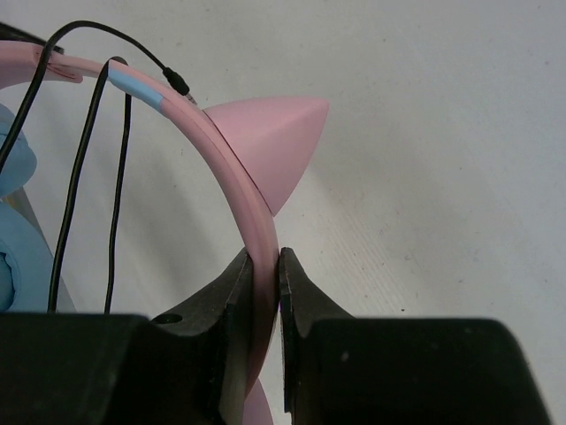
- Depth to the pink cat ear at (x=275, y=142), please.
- 13.2 cm
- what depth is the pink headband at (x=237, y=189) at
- 12.6 cm
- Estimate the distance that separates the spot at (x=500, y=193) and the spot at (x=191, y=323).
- 30.8 cm
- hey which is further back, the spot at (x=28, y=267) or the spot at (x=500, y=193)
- the spot at (x=500, y=193)
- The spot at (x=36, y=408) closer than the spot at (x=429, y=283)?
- yes
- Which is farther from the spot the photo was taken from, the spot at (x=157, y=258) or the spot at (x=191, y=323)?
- the spot at (x=157, y=258)
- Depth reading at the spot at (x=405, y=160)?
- 30.8 cm
